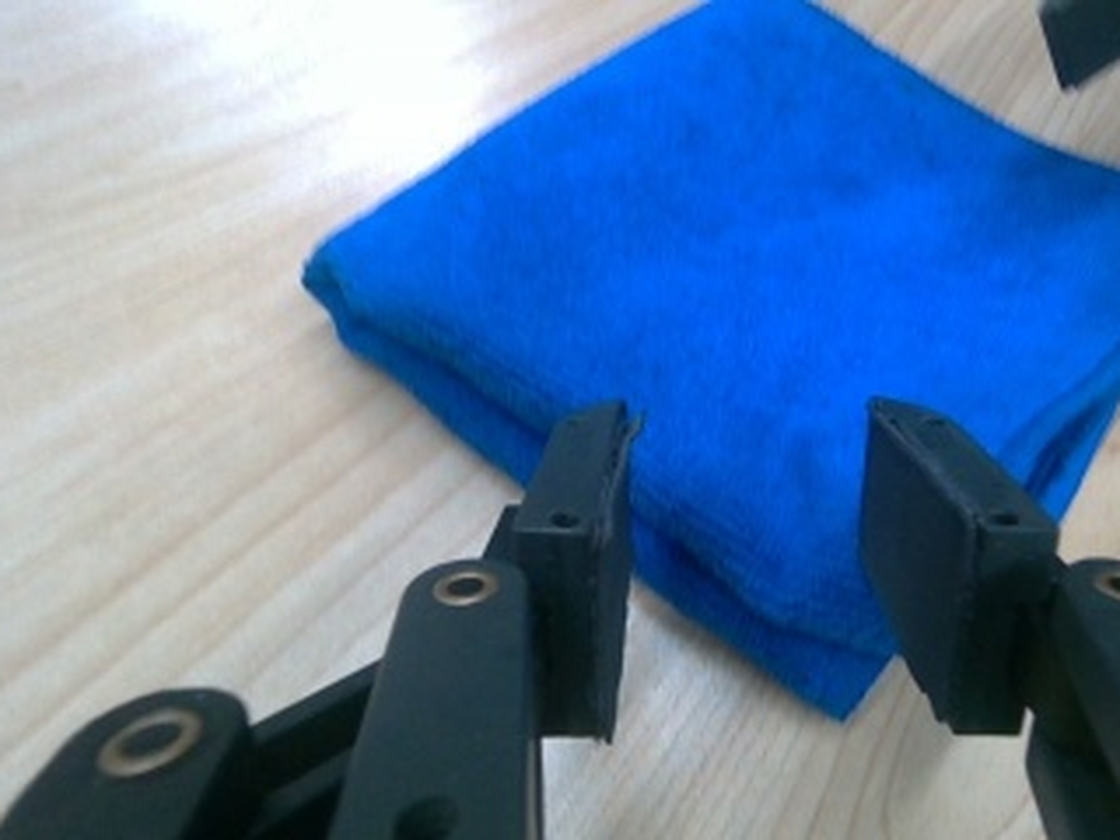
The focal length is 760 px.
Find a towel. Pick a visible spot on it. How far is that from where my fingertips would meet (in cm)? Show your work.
Where the fingertips would meet: pixel (734, 470), depth ≈ 11.4 cm
Towel: pixel (747, 239), depth ≈ 16.7 cm
Forward = object depth - fingertip depth = 16.7 - 11.4 = 5.3 cm
Right of the fingertips ≈ 0.7 cm
Down from the fingertips ≈ -4.7 cm
Total distance = sqrt(forward^2 + right^2 + down^2) = sqrt(5.3^2 + 0.7^2 + (-4.7)^2) = 7.1 cm
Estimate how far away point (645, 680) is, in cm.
13.3
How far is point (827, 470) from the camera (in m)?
0.135
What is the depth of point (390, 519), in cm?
14.5
